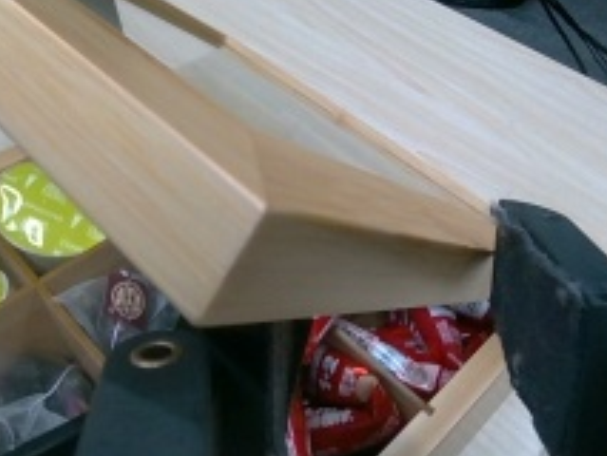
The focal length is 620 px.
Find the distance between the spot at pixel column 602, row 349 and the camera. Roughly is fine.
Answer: Around 7 centimetres.
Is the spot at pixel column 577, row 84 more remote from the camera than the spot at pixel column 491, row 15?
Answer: No.
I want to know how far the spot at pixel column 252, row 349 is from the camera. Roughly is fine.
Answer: Around 7 centimetres.
